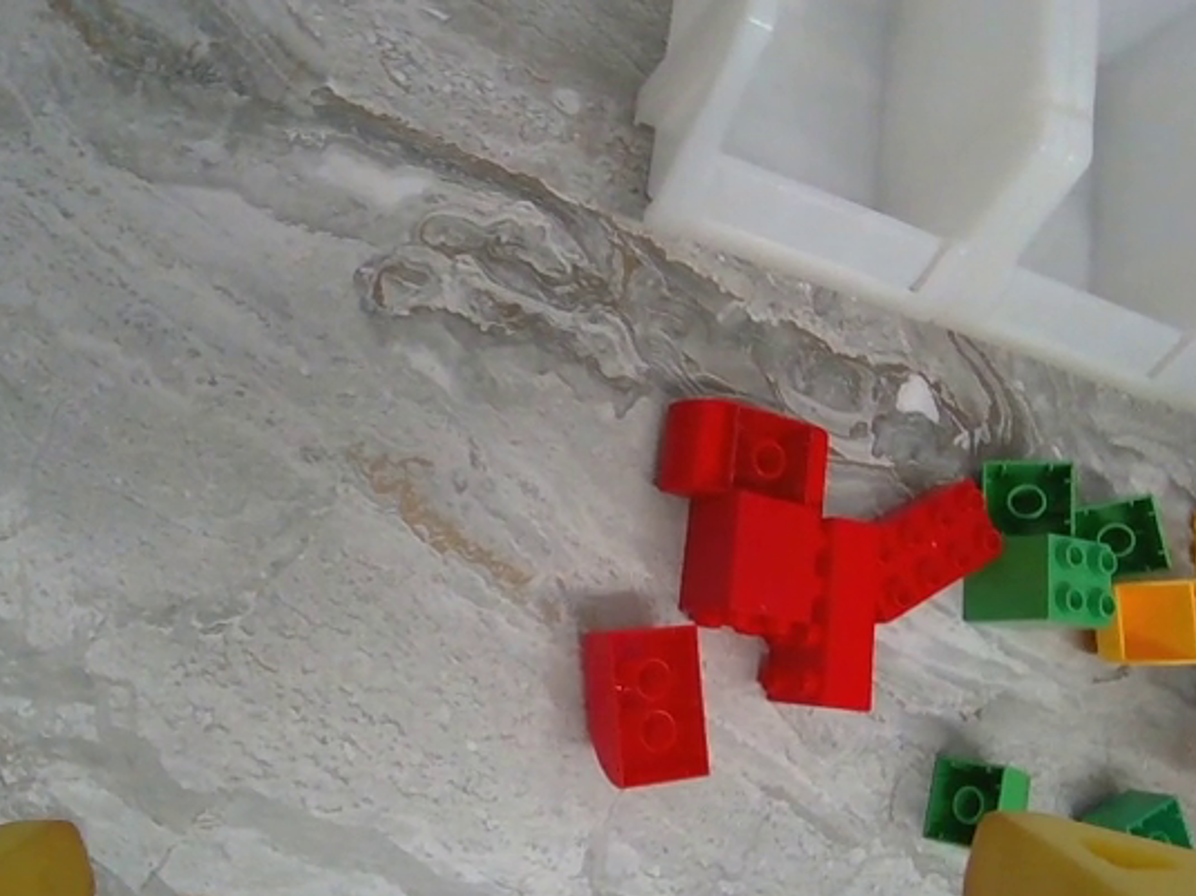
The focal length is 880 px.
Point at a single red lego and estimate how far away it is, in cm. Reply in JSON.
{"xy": [647, 704], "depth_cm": 27.3}
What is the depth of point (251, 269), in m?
0.269
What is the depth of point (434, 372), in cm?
28.5
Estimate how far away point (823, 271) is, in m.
0.304
